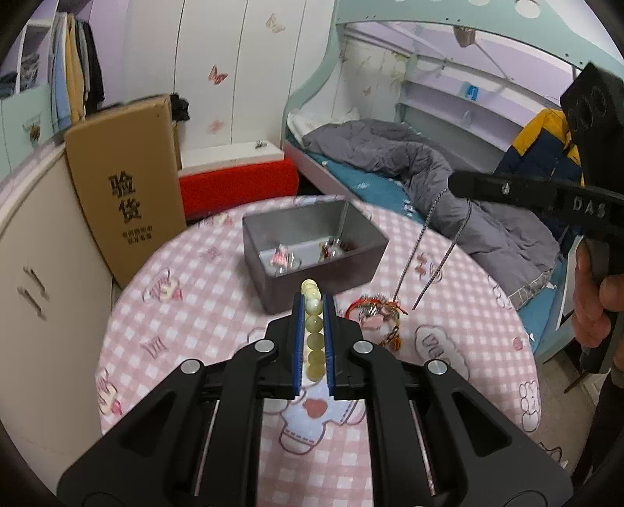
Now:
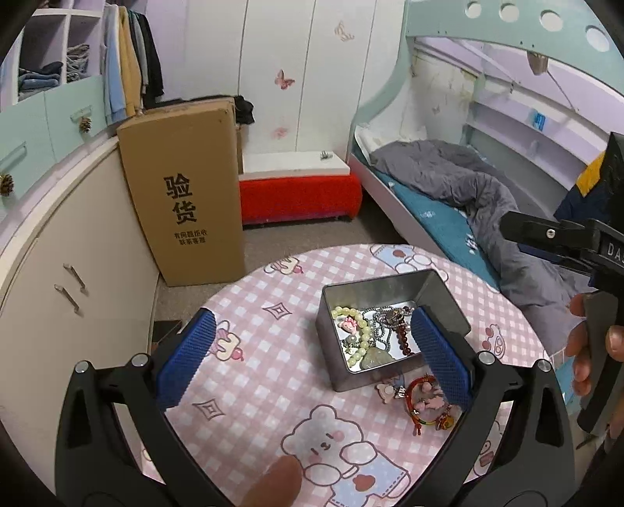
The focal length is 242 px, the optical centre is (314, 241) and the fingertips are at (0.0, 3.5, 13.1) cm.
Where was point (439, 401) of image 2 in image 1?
[378, 321]
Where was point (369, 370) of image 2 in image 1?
[289, 273]
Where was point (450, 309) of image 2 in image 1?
[366, 229]
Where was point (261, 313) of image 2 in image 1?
[196, 258]
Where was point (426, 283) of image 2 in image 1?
[344, 215]
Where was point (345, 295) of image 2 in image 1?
[266, 227]
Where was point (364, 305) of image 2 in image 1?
[288, 240]
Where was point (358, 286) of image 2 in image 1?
[276, 217]
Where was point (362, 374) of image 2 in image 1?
[285, 281]
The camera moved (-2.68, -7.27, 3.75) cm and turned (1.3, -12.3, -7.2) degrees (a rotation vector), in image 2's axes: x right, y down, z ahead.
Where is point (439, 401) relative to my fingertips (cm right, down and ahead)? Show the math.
In image 1: (378, 321)
Lens distortion: too large to triangulate
Estimated depth ≈ 19.7 cm
Right of the camera ≈ 13.9 cm
Down from the camera ≈ 17.8 cm
Offset = (right, down, depth) - fingertips = (13.9, 17.8, 19.7) - (0.0, 3.5, 13.1) = (13.9, 14.3, 6.6) cm
Would the fingertips close on that exact spot? no
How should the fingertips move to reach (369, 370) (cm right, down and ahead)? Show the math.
In image 1: (289, 273)
Lens distortion: too large to triangulate
Estimated depth ≈ 17.1 cm
Right of the camera ≈ 4.4 cm
Down from the camera ≈ 10.4 cm
Offset = (right, down, depth) - fingertips = (4.4, 10.4, 17.1) - (0.0, 3.5, 13.1) = (4.4, 6.9, 4.0) cm
Would the fingertips close on that exact spot? no
